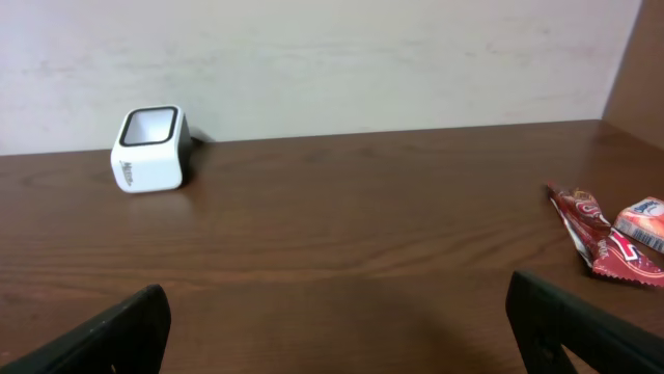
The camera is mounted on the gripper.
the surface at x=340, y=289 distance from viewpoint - 30.8 cm
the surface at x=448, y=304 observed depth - 28.8 cm
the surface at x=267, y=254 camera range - 35.2 cm
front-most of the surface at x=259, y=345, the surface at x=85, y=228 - the surface at x=259, y=345
